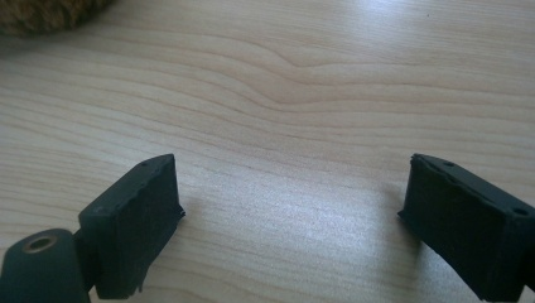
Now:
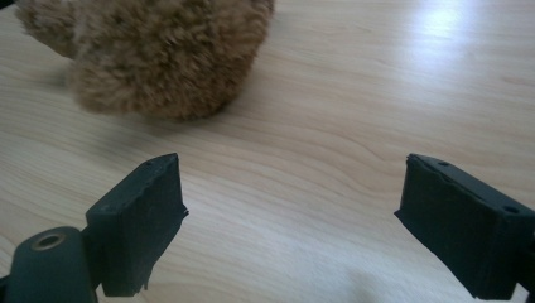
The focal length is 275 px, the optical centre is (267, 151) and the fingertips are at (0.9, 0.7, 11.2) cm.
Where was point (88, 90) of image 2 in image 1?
out of view
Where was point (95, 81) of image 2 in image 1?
out of view
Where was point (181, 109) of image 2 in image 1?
[15, 11]
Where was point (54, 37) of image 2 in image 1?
out of view
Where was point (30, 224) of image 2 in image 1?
out of view
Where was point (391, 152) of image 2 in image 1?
[308, 56]
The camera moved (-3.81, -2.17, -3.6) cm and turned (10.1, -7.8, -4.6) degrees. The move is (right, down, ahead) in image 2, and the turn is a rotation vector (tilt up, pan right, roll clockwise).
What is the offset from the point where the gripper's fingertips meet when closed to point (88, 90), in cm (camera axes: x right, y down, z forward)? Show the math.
In image 1: out of view, so can't triangulate
Depth by eye ≈ 16.9 cm
Right of the camera = (x - centre x) * depth / focal length = (88 - 267) * 16.9 / 275 = -11.0 cm
Down from the camera = (y - centre y) * depth / focal length = (90 - 151) * 16.9 / 275 = -3.7 cm
Offset = (right, down, depth) - fingertips = (-11.0, -3.7, 16.9) - (0.9, 0.7, 11.2) = (-11.9, -4.4, 5.7) cm
If I closed now, would that point be between the fingertips? no
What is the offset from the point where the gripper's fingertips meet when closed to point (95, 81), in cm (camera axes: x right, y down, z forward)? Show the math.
In image 1: out of view, so can't triangulate
Depth by eye ≈ 16.7 cm
Right of the camera = (x - centre x) * depth / focal length = (95 - 267) * 16.7 / 275 = -10.4 cm
Down from the camera = (y - centre y) * depth / focal length = (81 - 151) * 16.7 / 275 = -4.3 cm
Offset = (right, down, depth) - fingertips = (-10.4, -4.3, 16.7) - (0.9, 0.7, 11.2) = (-11.3, -5.0, 5.5) cm
If I closed now, would that point be between the fingertips? no
